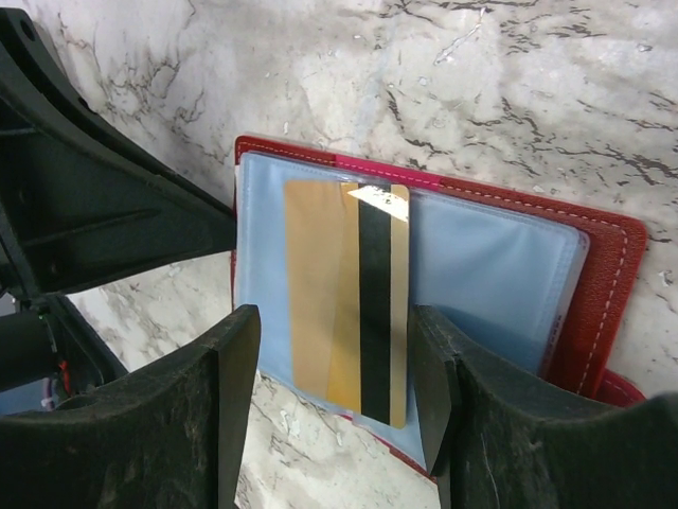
Is the target, the card holder @ column 497, row 259, left or right of where the fingers are? -> right
